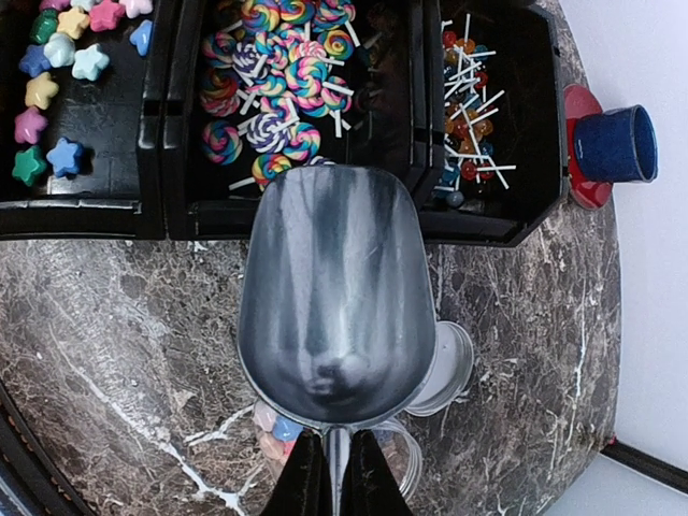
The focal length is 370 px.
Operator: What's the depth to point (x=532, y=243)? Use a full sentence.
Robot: From the viewpoint of this photo, point (x=532, y=243) is 35.0 cm away.
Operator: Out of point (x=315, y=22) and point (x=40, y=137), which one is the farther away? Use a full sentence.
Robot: Of point (x=315, y=22) and point (x=40, y=137), the one sitting further away is point (x=315, y=22).
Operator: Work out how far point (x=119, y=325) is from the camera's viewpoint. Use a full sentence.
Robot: The distance between the lens and point (x=119, y=325) is 21.1 cm.
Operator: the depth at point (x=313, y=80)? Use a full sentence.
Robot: The scene depth at point (x=313, y=80) is 21.3 cm.
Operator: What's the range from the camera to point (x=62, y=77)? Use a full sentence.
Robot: The z-distance from the camera to point (x=62, y=77) is 16.6 cm.
